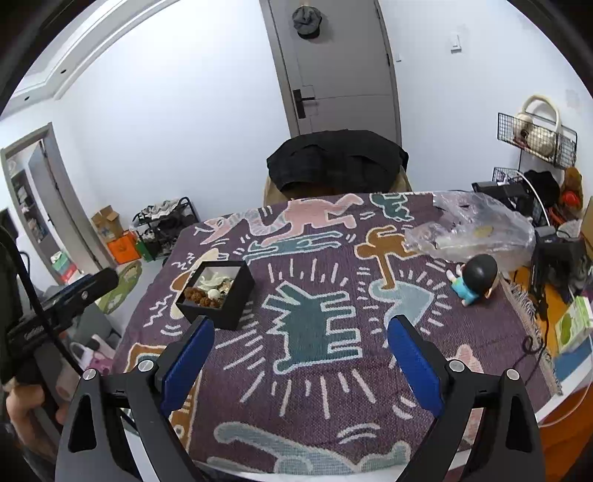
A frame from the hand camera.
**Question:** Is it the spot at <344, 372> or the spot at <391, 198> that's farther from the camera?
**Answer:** spot at <391, 198>

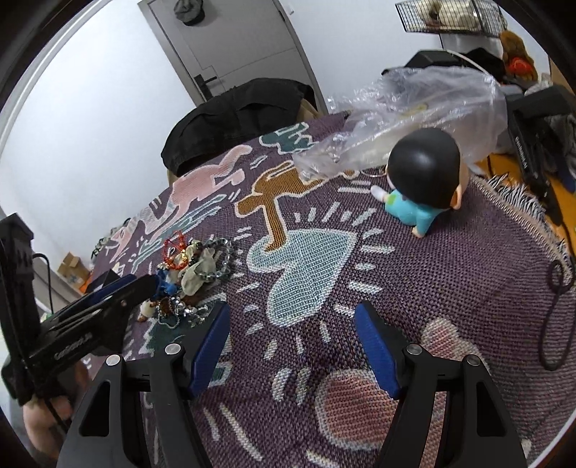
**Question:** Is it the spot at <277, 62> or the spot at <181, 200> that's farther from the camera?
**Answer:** spot at <277, 62>

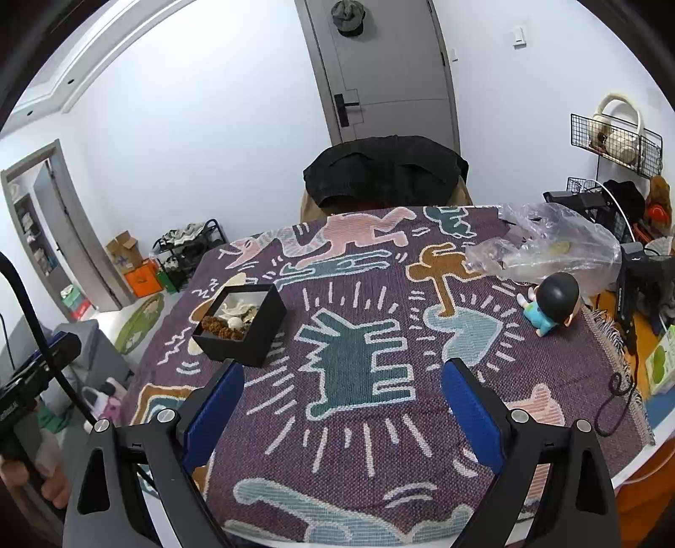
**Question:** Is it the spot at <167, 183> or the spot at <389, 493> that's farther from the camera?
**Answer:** spot at <167, 183>

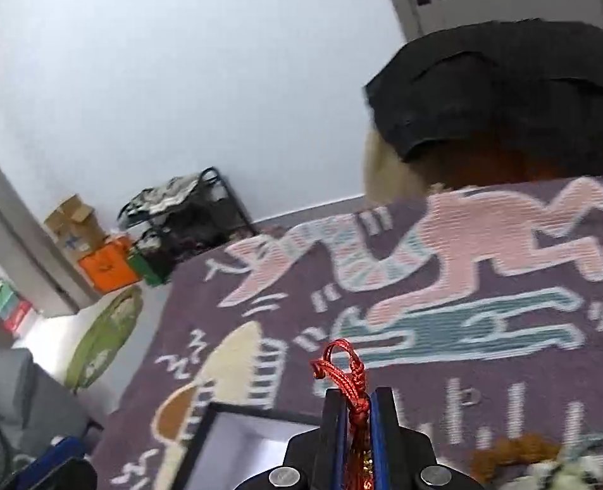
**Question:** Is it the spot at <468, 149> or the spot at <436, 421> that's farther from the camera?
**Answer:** spot at <468, 149>

